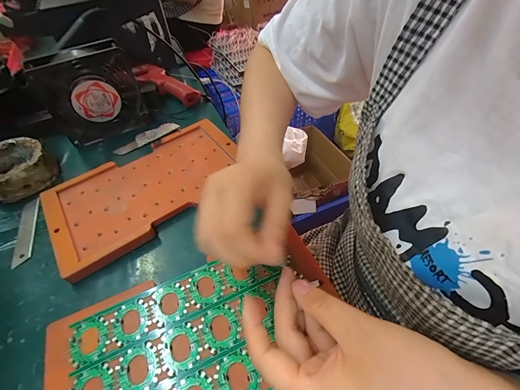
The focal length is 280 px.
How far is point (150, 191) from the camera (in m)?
0.34
